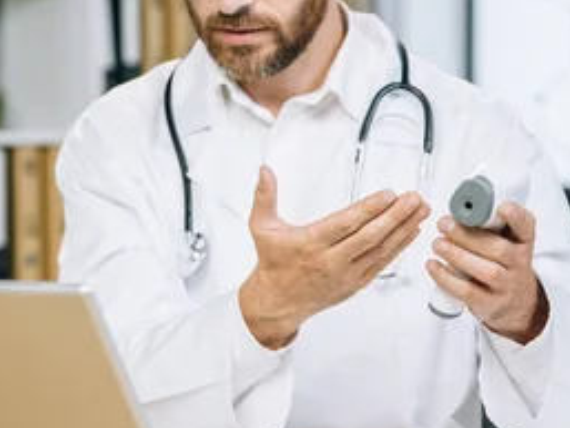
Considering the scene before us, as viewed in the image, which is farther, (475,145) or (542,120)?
(542,120)

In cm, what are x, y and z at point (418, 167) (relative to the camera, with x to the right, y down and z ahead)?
(16, -6, 224)

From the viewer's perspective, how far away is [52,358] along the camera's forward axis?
1372 mm

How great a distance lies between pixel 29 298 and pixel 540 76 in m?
3.15

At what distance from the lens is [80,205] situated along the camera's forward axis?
226 cm

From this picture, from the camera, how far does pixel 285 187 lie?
2270 millimetres

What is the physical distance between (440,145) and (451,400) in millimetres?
311

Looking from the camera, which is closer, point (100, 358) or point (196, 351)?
point (100, 358)

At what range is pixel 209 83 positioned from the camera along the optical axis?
231cm

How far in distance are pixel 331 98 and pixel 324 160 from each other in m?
0.08

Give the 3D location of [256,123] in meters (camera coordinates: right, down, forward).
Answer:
(-0.04, -0.11, 2.31)

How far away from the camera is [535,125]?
4.34 metres

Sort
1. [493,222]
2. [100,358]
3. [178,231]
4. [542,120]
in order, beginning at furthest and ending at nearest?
[542,120] > [178,231] > [493,222] > [100,358]

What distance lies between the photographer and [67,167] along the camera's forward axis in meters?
2.33

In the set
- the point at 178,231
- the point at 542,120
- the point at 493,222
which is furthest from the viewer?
the point at 542,120

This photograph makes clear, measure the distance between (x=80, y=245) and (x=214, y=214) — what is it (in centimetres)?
17

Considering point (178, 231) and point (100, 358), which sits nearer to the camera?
point (100, 358)

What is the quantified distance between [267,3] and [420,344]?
450mm

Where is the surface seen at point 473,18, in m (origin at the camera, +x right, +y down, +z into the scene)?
(0.46, -0.48, 4.56)

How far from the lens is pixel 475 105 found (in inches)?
91.3

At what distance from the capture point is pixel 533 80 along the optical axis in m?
4.39

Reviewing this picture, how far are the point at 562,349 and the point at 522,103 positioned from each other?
2541 millimetres

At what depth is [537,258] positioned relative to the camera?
2.08m
